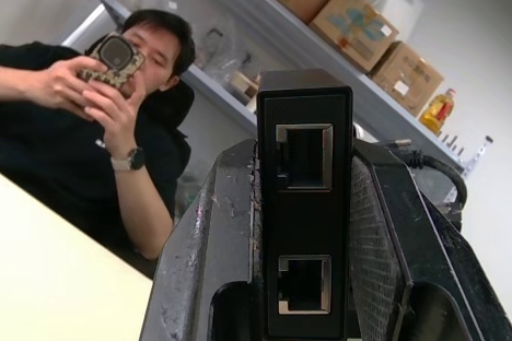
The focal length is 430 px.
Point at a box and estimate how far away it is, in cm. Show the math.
Pixel: (349, 24)
Edge pixels: (327, 3), (385, 51)
Size in the image = sqrt((385 - 327)**2 + (51 - 3)**2) = 75 px
Real size ~ 25.9 cm
Depth = focal length * real size / size in the image = 430 * 25.9 / 75 = 148.5 cm
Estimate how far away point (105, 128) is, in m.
0.739
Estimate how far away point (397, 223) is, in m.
0.067
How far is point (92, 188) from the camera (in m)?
0.902
